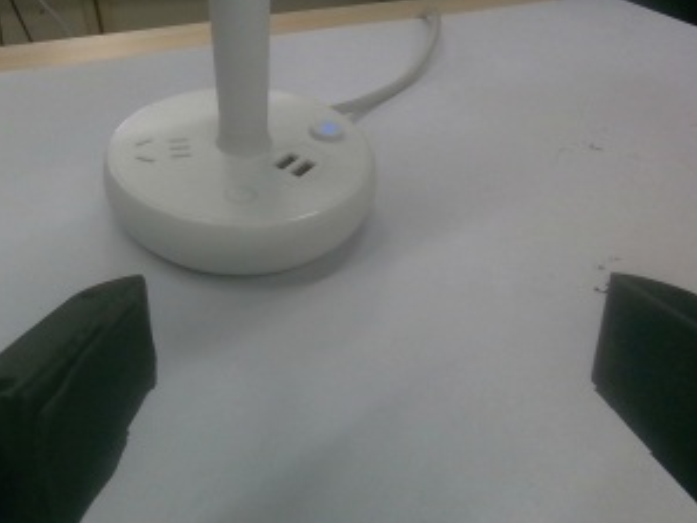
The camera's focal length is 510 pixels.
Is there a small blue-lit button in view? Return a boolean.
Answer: true
